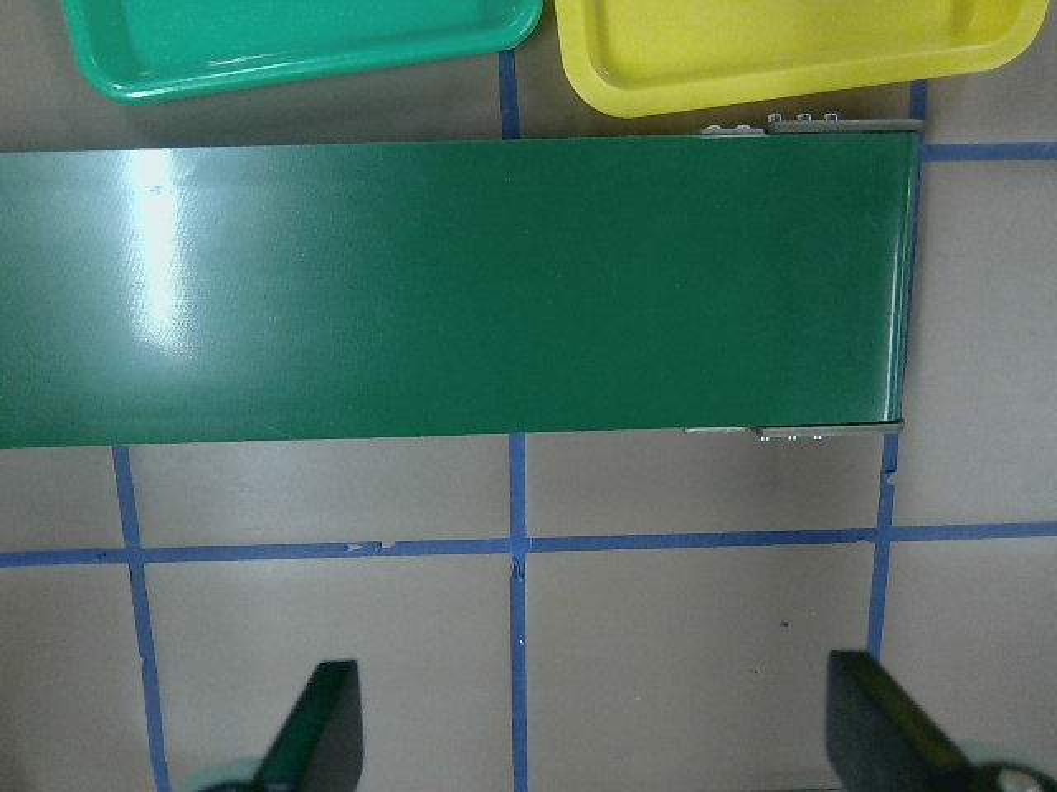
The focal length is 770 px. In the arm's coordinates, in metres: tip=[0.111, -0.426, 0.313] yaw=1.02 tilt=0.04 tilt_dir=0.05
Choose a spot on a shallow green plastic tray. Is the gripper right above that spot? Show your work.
Shallow green plastic tray: at (144, 50)
Where the gripper would land: (545, 439)
Error right in the image ≈ -0.216 m
Error up in the image ≈ 0.218 m
Image right, in the arm's axes = (cos(yaw), sin(yaw)) = (cos(1.02), sin(1.02)) = (0.523, 0.852)
Image up, in the arm's axes = (-sin(yaw), cos(yaw)) = (-0.852, 0.523)
Move = error right · image right + error up · image up = -0.216 · (0.523, 0.852) + 0.218 · (-0.852, 0.523) = (-0.299, -0.070) m
Goal = tip + move = (0.111, -0.426) + (-0.299, -0.070) = (-0.188, -0.496) m
Length of the move = √((-0.299)² + (-0.070)²) = 0.307 m
Lined up (within 0.02 m)? 0.307 ≥ 0.02, so no
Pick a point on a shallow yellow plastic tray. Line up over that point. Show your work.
Shallow yellow plastic tray: at (636, 56)
Where the gripper would land: (545, 439)
Error right in the image ≈ 0.059 m
Error up in the image ≈ 0.208 m
Image right, in the arm's axes = (cos(yaw), sin(yaw)) = (cos(1.02), sin(1.02)) = (0.523, 0.852)
Image up, in the arm's axes = (-sin(yaw), cos(yaw)) = (-0.852, 0.523)
Move = error right · image right + error up · image up = 0.059 · (0.523, 0.852) + 0.208 · (-0.852, 0.523) = (-0.146, 0.159) m
Goal = tip + move = (0.111, -0.426) + (-0.146, 0.159) = (-0.035, -0.267) m
Length of the move = √((-0.146)² + 0.159²) = 0.216 m
Lined up already (within 0.02 m)? 0.216 ≥ 0.02, so no
